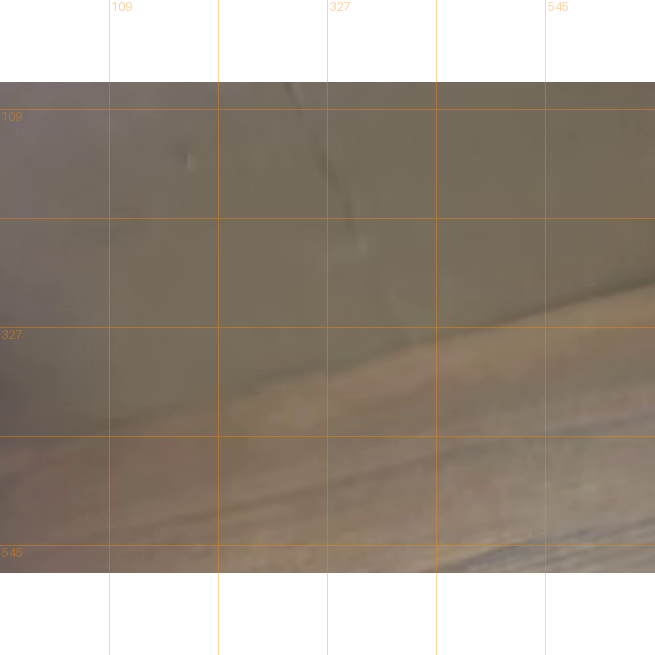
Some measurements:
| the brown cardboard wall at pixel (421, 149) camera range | 548 millimeters |
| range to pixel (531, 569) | 394 millimeters |
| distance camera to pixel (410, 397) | 587 millimeters |
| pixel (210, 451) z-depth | 644 millimeters |
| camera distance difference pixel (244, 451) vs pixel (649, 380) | 140 millimeters |
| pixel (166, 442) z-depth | 689 millimeters |
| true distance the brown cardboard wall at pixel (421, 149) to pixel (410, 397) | 202 millimeters |
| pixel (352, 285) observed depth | 628 millimeters |
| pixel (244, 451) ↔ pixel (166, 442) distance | 103 millimeters |
